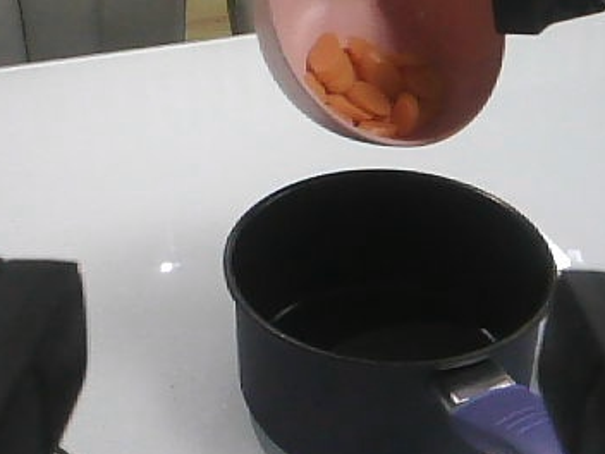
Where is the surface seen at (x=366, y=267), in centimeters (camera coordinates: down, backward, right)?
(2.5, -53.5, 4.1)

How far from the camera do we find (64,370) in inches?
4.08

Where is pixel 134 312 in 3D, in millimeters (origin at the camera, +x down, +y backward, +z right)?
(52, -539, -105)

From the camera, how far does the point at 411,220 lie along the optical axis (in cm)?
51.0

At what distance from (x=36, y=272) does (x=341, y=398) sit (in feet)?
0.973

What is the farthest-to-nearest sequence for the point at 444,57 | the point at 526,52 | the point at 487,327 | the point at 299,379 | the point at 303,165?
the point at 526,52
the point at 303,165
the point at 487,327
the point at 444,57
the point at 299,379

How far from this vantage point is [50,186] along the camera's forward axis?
0.671 meters

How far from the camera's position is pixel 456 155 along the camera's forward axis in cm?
70.6

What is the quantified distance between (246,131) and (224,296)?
9.19 inches

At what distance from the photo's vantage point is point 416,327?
1.685 ft

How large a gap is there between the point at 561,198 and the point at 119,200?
33.8cm

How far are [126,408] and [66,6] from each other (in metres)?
0.993

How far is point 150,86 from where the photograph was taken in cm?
82.5

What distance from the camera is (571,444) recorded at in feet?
0.336

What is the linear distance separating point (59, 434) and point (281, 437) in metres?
0.340

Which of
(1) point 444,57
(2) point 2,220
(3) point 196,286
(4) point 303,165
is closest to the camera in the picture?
(1) point 444,57

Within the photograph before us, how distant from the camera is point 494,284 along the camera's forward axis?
0.487m

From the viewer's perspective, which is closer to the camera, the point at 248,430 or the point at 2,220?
the point at 248,430

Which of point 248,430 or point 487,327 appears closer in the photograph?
point 248,430

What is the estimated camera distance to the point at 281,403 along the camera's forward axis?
0.418m

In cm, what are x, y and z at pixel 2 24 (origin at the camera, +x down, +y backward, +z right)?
(-31.6, -130.5, -47.0)

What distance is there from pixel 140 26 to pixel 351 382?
1.038 meters
